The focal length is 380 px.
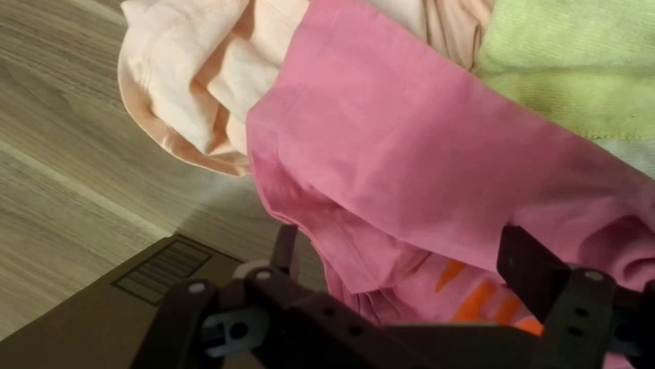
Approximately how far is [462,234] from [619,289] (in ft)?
0.25

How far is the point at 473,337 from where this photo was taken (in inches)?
3.60

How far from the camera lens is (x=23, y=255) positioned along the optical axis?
40.6 cm

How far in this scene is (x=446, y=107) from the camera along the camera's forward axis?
0.608 ft

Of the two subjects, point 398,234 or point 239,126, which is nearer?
point 398,234

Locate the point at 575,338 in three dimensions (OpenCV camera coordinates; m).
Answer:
(0.054, 0.033, 0.082)

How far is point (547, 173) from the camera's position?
172mm

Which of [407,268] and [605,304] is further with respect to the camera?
[407,268]

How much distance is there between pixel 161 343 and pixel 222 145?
0.19 metres

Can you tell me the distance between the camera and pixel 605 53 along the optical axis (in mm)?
166

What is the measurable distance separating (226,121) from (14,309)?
399mm

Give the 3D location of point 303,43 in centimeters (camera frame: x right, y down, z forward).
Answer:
(-1.4, -7.8, 20.5)

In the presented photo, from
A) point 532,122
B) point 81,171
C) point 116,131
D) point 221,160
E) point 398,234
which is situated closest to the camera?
point 532,122

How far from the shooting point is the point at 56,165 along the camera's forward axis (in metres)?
0.36

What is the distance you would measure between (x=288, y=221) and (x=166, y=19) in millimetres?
136

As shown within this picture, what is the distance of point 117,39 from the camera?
0.999 ft

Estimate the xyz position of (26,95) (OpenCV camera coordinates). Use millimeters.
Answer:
(-275, -84, 342)

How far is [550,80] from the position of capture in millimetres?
196

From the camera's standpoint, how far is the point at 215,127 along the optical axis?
0.810 ft

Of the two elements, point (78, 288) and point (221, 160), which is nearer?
point (221, 160)

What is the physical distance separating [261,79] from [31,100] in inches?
10.31

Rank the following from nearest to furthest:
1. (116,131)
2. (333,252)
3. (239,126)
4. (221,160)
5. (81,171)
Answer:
(333,252), (239,126), (221,160), (116,131), (81,171)
